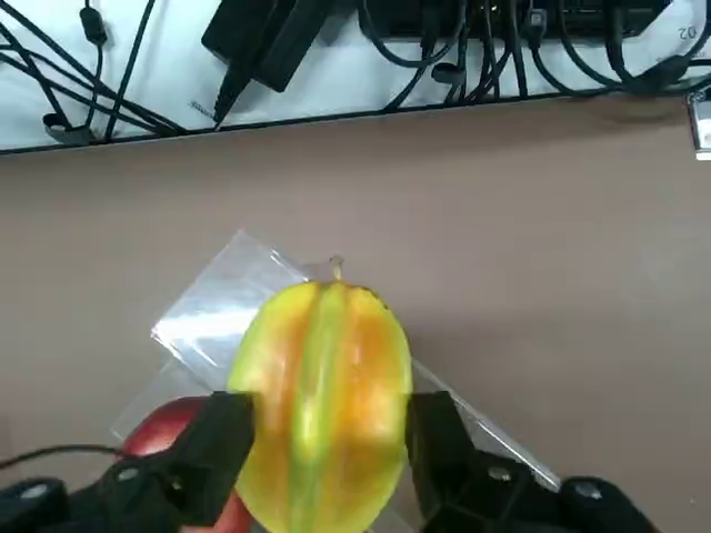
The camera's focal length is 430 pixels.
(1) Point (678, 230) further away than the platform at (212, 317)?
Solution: Yes
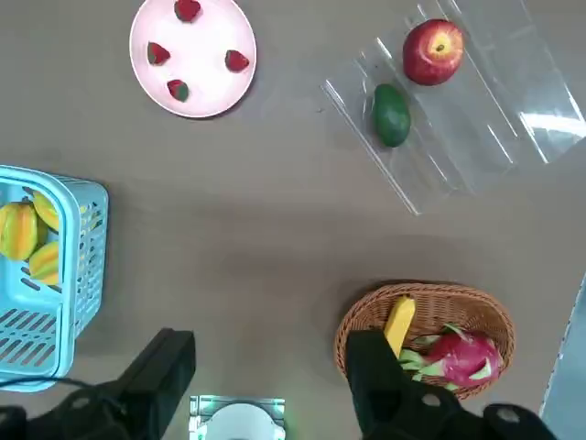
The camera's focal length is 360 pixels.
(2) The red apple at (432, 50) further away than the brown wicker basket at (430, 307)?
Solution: No
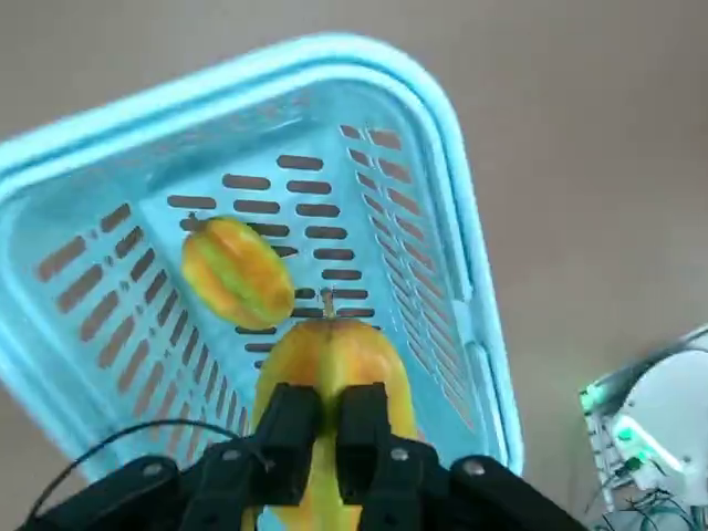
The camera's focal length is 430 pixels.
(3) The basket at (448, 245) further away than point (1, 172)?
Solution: Yes
